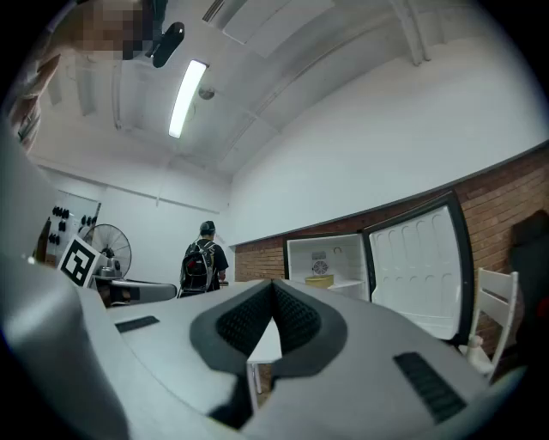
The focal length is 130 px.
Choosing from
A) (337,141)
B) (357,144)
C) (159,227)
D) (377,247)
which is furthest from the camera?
(159,227)

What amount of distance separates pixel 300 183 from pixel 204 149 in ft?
7.107

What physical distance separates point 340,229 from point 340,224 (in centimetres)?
4.7

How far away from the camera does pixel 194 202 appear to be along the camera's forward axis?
2354 millimetres

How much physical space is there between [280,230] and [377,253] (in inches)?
45.73

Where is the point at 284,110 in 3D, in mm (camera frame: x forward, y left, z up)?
(1614, -138, 1601)

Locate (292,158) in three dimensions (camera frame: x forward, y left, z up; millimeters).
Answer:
(1621, -225, 778)

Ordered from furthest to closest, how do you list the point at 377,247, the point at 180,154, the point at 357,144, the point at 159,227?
the point at 180,154 > the point at 159,227 > the point at 357,144 > the point at 377,247

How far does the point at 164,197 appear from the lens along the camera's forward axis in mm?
1954

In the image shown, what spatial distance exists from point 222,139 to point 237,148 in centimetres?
32.1

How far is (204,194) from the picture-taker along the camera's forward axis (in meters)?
2.539

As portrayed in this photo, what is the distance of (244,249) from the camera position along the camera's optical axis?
7.419 ft

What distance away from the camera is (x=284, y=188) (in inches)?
63.98

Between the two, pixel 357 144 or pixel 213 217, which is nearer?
pixel 357 144

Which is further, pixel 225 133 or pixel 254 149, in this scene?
pixel 254 149

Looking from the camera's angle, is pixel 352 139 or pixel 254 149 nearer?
pixel 352 139

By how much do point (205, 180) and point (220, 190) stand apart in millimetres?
418

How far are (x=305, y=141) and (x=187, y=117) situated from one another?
1.956 m

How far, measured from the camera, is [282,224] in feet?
5.073

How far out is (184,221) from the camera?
2.145 metres

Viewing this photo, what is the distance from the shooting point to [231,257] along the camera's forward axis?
246.2 cm

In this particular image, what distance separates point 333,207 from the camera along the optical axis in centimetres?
111.7

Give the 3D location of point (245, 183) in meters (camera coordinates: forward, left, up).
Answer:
(2.449, 0.575, 0.660)
